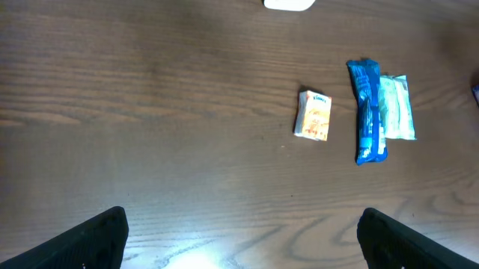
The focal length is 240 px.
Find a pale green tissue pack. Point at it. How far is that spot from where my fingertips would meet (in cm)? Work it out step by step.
Where the fingertips would meet: pixel (238, 221), depth ≈ 9.5 cm
Pale green tissue pack: pixel (394, 103), depth ≈ 45.3 cm
Ahead = object depth - fingertip depth = 45.3 - 9.5 = 35.8 cm
Right of the fingertips ≈ 29.0 cm
Down from the fingertips ≈ -9.3 cm
Straight-line distance = √(ahead² + right² + down²) = √(35.8² + 29.0² + (-9.3)²) = 47.0 cm
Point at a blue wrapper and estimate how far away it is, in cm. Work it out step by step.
Position in the image: (364, 71)
Edge pixels: (363, 60), (372, 161)
Apparent size = √((372 - 363)² + (161 - 60)²) = 101 px
Physical size ≈ 18.9 cm
Depth = focal length × physical size / apparent size = 240 × 18.9 / 101 = 44.9 cm
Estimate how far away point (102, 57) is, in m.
0.324
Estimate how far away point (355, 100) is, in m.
0.461
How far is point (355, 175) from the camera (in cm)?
44.8
